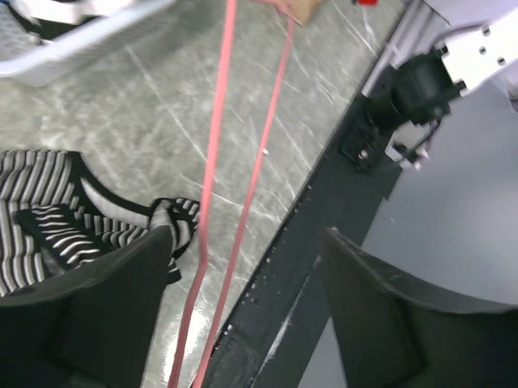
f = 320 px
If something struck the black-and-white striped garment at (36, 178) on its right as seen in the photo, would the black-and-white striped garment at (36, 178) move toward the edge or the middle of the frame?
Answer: The edge
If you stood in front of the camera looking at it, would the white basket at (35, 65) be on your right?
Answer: Yes
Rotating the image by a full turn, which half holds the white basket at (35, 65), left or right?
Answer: Left
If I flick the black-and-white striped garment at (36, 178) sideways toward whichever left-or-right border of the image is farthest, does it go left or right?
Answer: Right
